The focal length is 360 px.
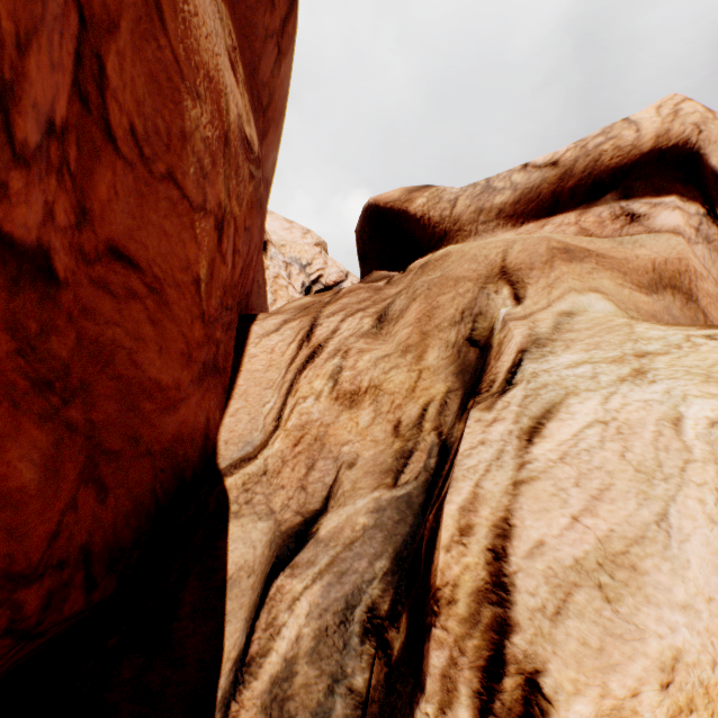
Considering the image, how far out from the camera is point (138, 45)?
2726 mm

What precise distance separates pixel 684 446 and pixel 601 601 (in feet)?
4.13

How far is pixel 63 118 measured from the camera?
6.72 feet

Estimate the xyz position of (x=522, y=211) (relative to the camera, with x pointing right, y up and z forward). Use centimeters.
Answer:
(320, 289, 704)

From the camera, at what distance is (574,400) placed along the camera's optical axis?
2891 millimetres

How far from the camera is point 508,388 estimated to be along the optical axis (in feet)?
11.3

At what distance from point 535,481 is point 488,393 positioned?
1.35 metres

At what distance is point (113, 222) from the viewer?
2797 millimetres

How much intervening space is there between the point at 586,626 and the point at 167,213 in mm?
4305

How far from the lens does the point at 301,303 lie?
6.97 metres

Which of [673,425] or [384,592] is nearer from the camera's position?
[673,425]

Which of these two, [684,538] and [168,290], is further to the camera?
[168,290]

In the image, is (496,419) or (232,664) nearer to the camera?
(496,419)

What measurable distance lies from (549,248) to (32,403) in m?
5.68

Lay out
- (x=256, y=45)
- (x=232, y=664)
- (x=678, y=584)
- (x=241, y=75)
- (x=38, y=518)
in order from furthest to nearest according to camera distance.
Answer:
(x=256, y=45) → (x=241, y=75) → (x=232, y=664) → (x=38, y=518) → (x=678, y=584)

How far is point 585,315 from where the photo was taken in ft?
13.5

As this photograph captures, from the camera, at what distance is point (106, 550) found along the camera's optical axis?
3.38 meters

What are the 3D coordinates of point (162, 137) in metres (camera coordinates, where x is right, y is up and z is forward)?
(-1.72, 1.94, 3.16)

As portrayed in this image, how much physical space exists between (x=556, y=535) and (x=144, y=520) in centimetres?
388

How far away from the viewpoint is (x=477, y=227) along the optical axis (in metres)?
7.28

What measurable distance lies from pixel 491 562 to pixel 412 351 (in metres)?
3.00

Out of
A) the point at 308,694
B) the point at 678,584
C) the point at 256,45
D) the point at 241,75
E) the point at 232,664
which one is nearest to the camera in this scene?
the point at 678,584

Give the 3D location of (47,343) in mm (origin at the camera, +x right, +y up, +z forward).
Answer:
(-2057, 101, 2381)
